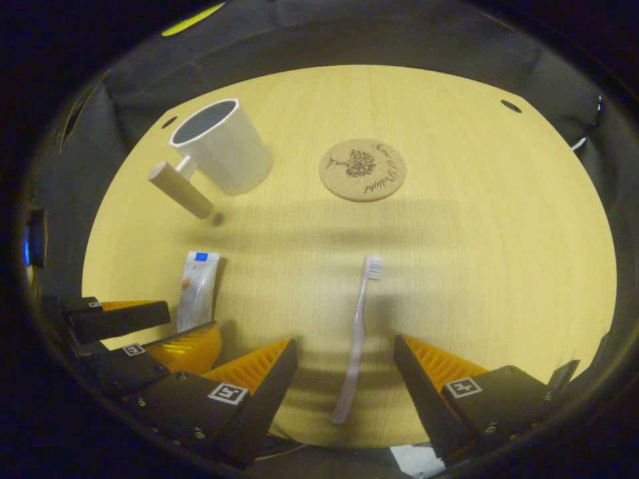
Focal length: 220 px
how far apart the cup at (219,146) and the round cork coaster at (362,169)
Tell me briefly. Straight line: 13.5 cm.
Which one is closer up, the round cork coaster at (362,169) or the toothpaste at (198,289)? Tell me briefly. The toothpaste.
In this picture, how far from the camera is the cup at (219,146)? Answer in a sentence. It's 14.5 cm away.
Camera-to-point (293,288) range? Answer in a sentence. Point (293,288) sits about 17.1 cm away.
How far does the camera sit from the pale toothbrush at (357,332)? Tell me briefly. 14.8 cm or so.
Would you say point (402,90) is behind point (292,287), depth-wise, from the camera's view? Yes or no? yes
